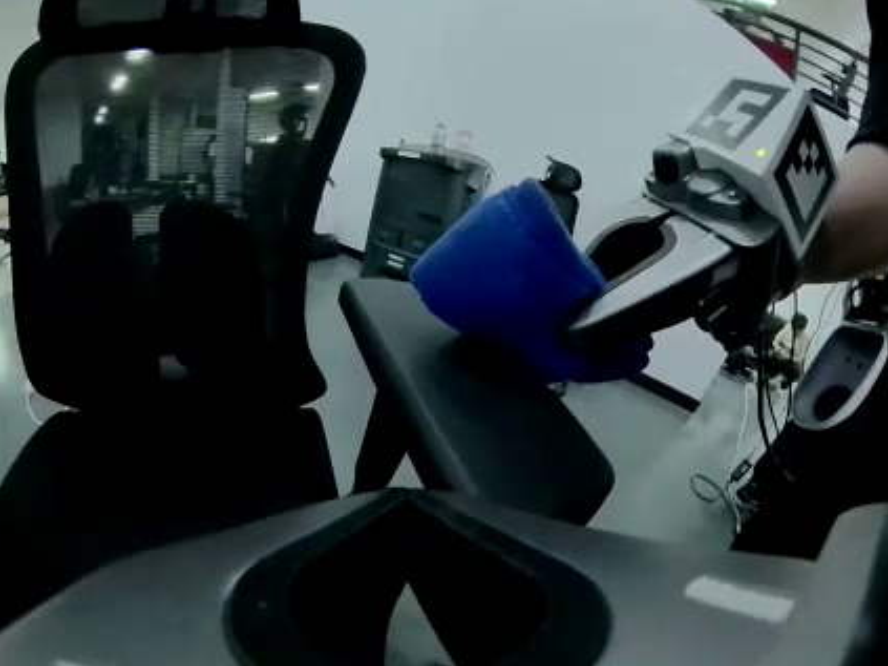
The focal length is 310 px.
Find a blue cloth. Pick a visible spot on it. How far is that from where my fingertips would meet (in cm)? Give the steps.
Where the fingertips would meet: pixel (428, 482), depth: about 11.0 cm
Blue cloth: pixel (511, 284), depth: about 14.4 cm
Forward = object depth - fingertip depth = 14.4 - 11.0 = 3.4 cm
Right of the fingertips: about 4.1 cm
Down from the fingertips: about -7.8 cm
Distance = sqrt(forward^2 + right^2 + down^2) = sqrt(3.4^2 + 4.1^2 + (-7.8)^2) = 9.4 cm
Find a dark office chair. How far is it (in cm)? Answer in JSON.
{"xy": [183, 230], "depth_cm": 34.1}
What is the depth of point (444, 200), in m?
1.547
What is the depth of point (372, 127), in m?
2.452
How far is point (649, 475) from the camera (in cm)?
117.0
